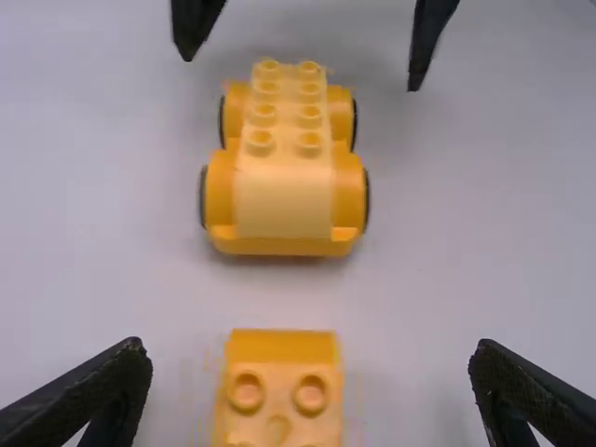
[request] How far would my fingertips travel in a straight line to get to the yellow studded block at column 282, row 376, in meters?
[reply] 0.008 m.
